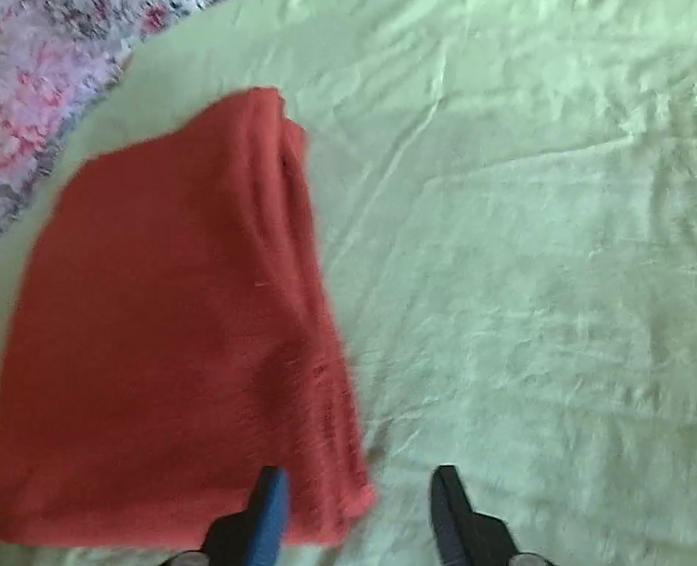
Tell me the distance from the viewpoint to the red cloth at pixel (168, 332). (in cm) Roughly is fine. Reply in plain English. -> The red cloth at pixel (168, 332) sits about 20 cm away.
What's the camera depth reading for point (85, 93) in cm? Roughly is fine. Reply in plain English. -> Roughly 47 cm.
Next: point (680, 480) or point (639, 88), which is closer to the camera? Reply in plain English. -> Point (680, 480) is closer to the camera.
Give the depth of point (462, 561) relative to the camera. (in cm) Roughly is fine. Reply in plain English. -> Close to 7 cm.
